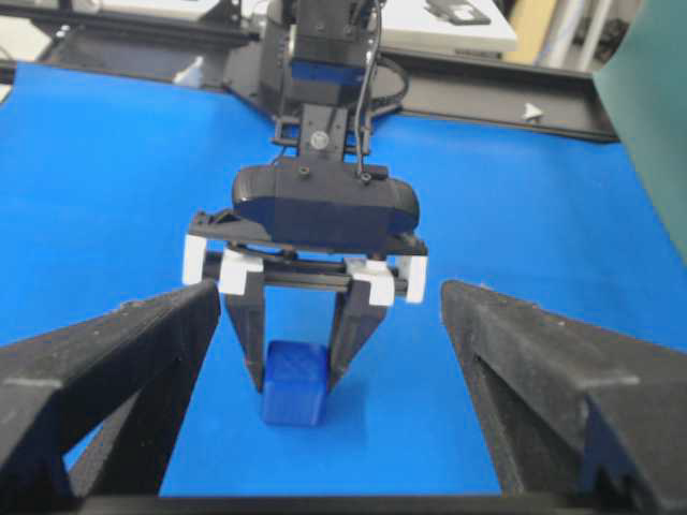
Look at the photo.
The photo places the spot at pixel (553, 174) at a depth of 74 centimeters.
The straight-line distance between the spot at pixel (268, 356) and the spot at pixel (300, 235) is 12 centimeters.
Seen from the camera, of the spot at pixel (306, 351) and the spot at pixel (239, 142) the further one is the spot at pixel (239, 142).
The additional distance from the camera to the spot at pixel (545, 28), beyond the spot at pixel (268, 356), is 208 centimeters.
